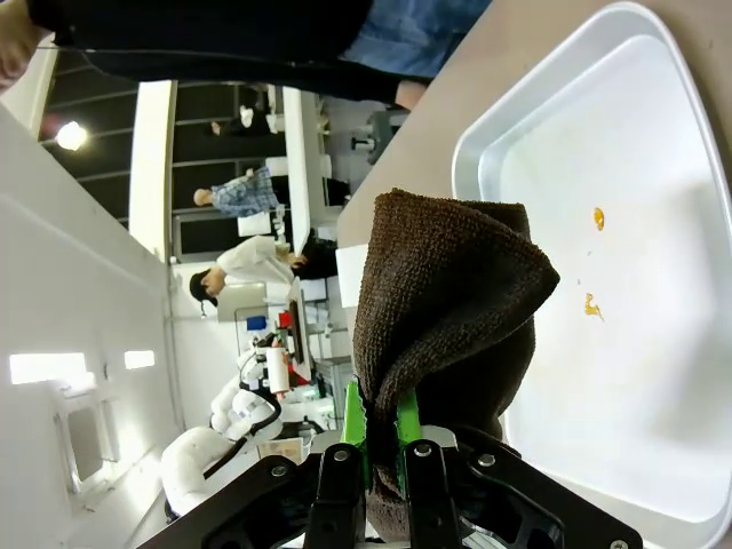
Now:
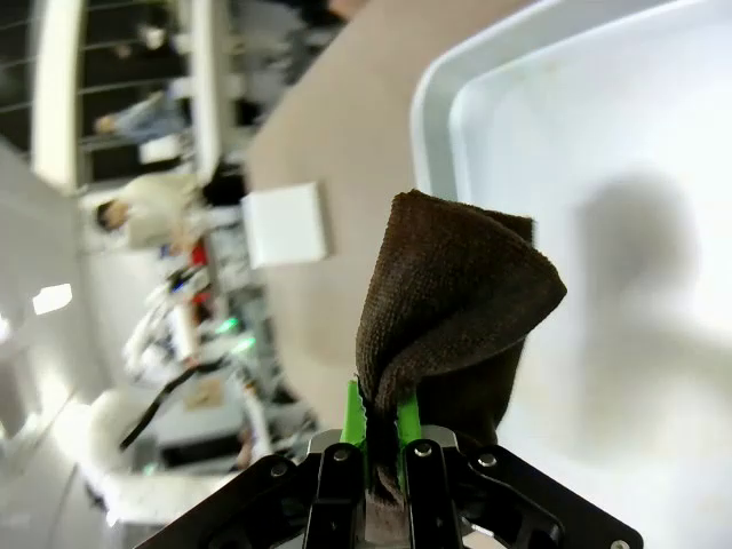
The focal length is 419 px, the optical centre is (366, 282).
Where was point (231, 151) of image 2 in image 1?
[320, 226]
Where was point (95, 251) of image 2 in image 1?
[186, 317]
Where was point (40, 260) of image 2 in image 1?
[132, 318]
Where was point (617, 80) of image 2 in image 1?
[565, 130]
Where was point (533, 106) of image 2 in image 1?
[523, 159]
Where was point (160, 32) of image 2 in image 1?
[251, 111]
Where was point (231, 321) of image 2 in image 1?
[313, 387]
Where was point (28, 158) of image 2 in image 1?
[125, 223]
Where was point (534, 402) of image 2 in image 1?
[542, 374]
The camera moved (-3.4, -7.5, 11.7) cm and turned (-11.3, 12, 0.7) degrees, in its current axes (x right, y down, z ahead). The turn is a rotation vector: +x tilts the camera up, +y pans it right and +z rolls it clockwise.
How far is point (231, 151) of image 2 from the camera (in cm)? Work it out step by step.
Match in image 1: (320, 226)
Lens distortion: too large to triangulate
Depth: about 166.5 cm
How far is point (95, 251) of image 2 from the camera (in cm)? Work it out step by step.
Match in image 1: (186, 317)
Lens distortion: too large to triangulate
Depth: about 425.9 cm
